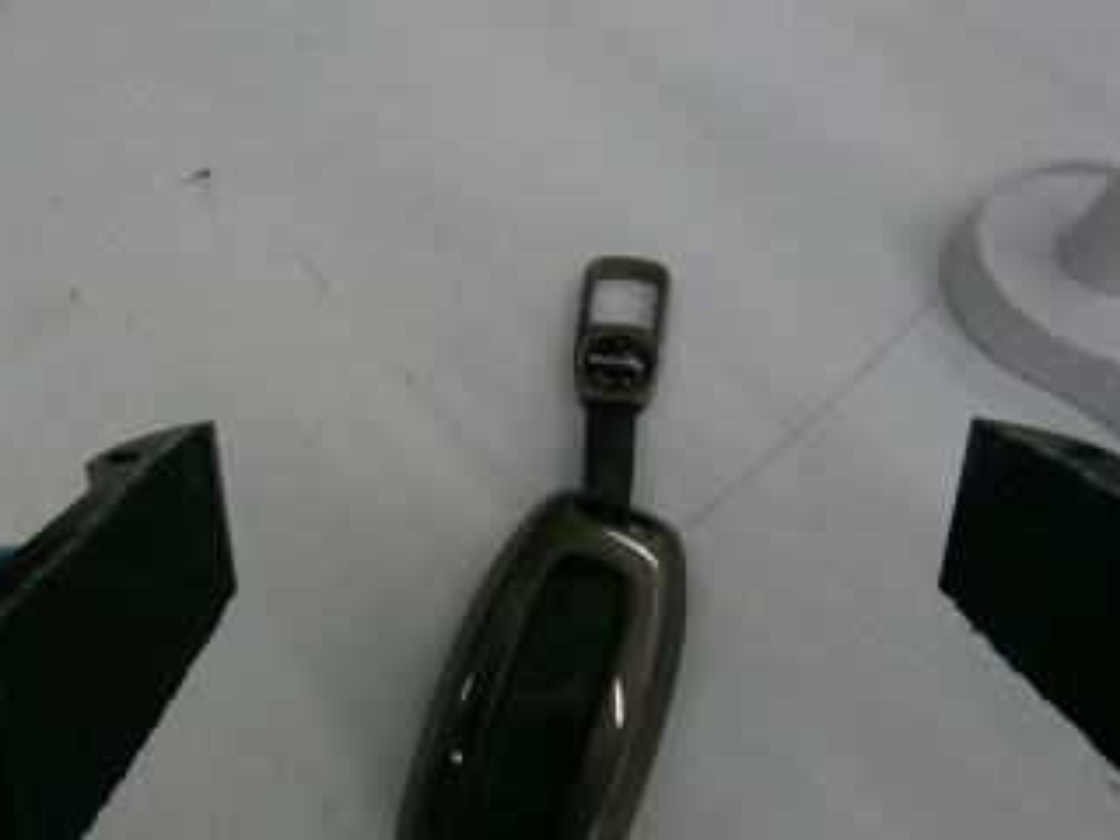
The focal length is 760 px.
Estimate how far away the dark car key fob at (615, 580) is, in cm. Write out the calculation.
Real span: about 3.5 cm
Opposite edges: (509, 545), (685, 604)
Span in pixels = sqrt((685 - 509)^2 + (604 - 545)^2) = 186 px
Distance from the camera = focal length * real span / span in pixels = 760 * 3.5 / 186 = 14.3 cm
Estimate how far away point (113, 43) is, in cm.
24.8
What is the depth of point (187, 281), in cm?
20.1
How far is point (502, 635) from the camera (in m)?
0.141
